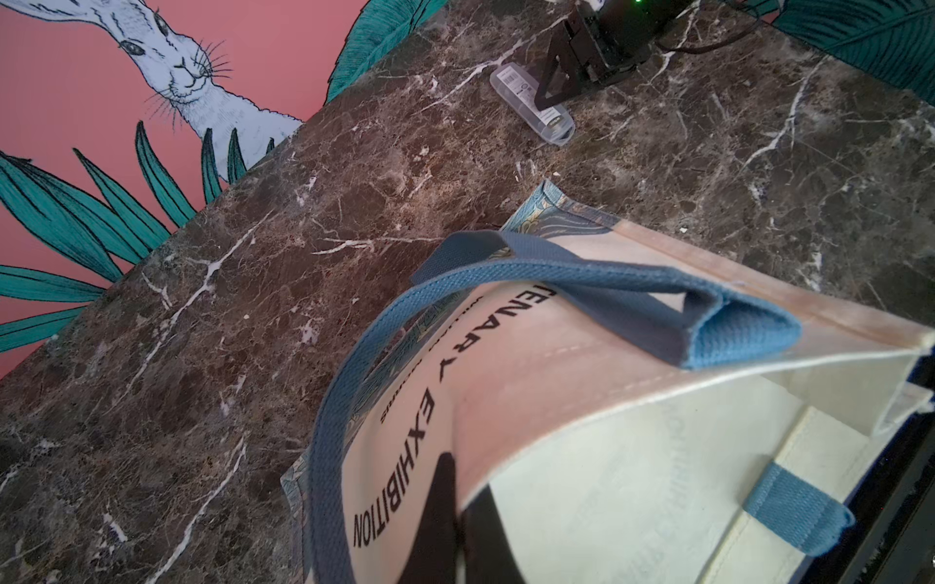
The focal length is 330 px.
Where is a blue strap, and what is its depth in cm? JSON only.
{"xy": [800, 514], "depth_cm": 18.9}
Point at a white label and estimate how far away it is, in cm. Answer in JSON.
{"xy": [508, 76], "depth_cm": 44.4}
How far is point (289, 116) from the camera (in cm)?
47.9
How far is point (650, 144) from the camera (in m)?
0.416
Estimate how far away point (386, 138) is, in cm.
46.0
